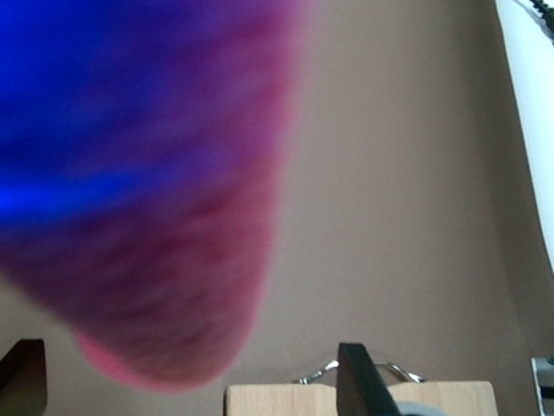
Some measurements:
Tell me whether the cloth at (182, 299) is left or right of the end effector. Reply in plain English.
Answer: Easy: left.
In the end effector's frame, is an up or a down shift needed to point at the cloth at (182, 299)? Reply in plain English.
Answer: Shift down.
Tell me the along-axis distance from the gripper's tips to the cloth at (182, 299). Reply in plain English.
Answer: 4.9 inches more.
